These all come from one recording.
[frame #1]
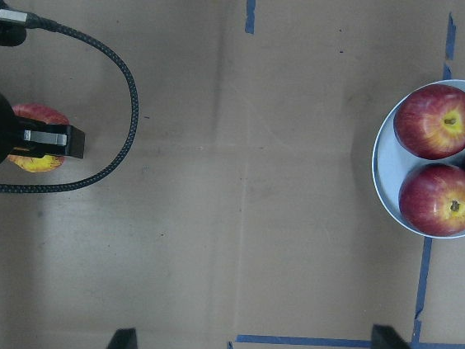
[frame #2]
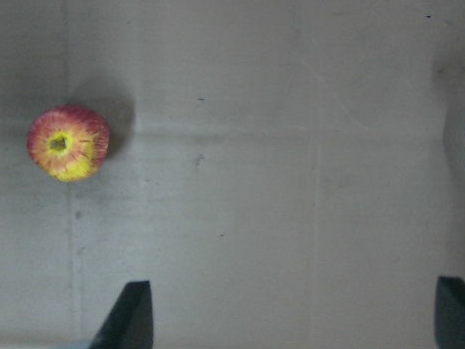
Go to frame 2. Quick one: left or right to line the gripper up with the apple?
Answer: Left
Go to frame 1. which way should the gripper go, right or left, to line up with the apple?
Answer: Right
